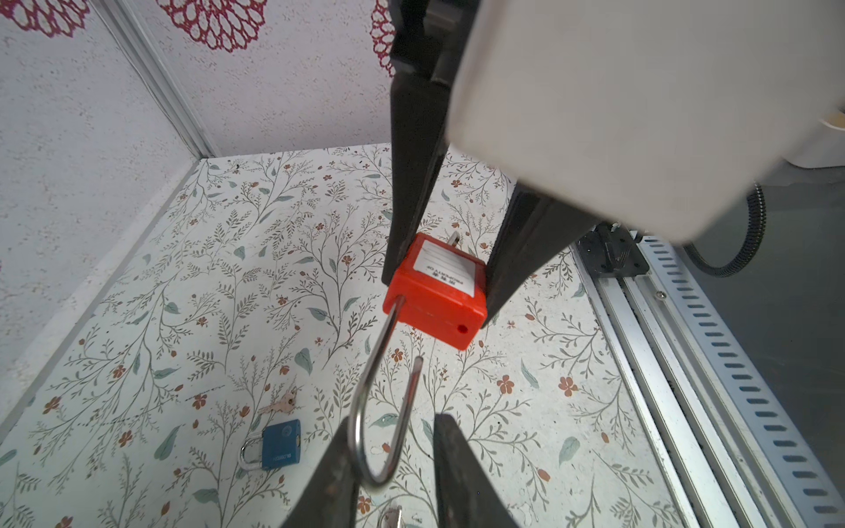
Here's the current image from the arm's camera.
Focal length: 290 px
Fingertips: closer than 60 centimetres to the blue padlock at pixel x=279, y=445? Reply YES or NO.
=> YES
How much approach distance remains between the fingertips and the loose key at pixel x=285, y=404?
=> 17.0 centimetres more.
How should I move, left or right, to get my gripper in line with the loose key at pixel x=285, y=404?
=> For the loose key at pixel x=285, y=404, it's left.
